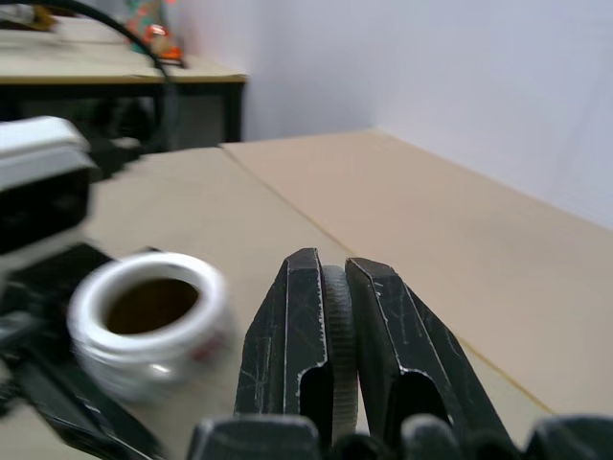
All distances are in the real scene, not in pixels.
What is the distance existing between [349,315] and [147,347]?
62mm

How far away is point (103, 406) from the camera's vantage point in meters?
0.125

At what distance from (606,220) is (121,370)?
0.658 m

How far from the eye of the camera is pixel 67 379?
13.1 cm

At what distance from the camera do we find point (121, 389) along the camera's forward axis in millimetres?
113

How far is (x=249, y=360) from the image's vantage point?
6.5 cm

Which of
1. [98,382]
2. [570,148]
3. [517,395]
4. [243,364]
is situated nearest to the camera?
[243,364]

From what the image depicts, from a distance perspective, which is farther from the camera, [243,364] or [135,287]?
[135,287]

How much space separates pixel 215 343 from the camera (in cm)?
11.9

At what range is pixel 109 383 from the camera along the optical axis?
11.3 centimetres

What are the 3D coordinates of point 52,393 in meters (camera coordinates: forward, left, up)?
(0.130, 0.086, -0.056)

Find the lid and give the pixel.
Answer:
[336, 336]

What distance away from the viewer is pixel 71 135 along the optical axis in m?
0.146

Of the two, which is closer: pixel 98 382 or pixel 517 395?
pixel 98 382

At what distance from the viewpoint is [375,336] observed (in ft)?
0.216

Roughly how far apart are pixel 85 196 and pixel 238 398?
12.9 centimetres

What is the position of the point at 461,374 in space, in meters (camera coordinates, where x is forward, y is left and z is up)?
(0.060, -0.026, -0.023)

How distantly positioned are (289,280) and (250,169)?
55.3 cm
